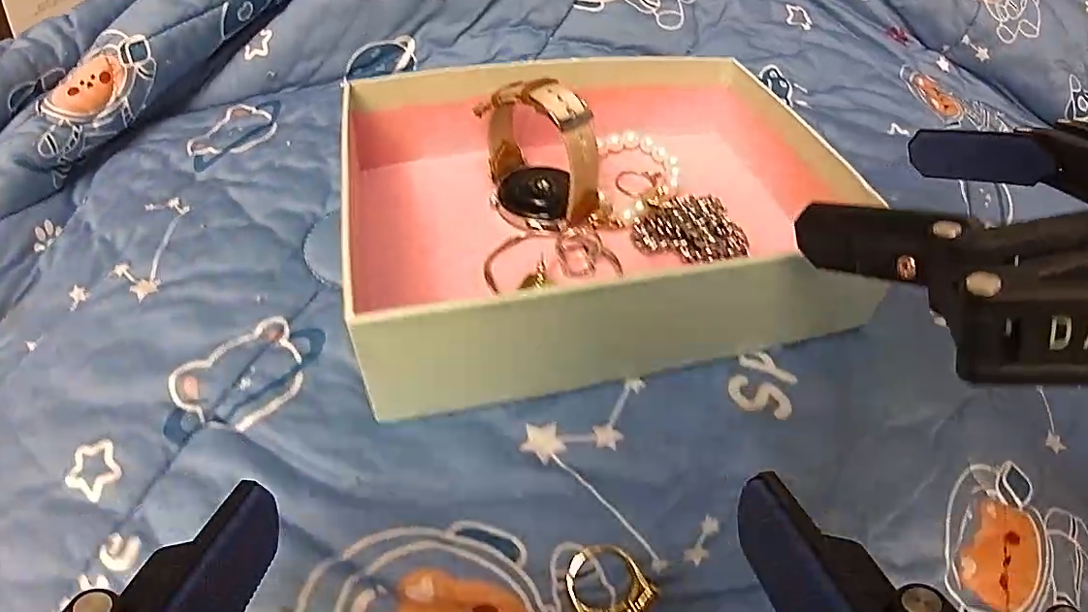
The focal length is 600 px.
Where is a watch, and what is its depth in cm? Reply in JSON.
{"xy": [546, 200], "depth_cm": 24.9}
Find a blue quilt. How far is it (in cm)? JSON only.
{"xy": [28, 318], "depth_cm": 19.3}
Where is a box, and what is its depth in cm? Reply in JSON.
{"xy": [438, 344], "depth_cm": 16.2}
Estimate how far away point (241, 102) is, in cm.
31.5
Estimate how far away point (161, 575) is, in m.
0.074
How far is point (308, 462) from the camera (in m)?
0.170
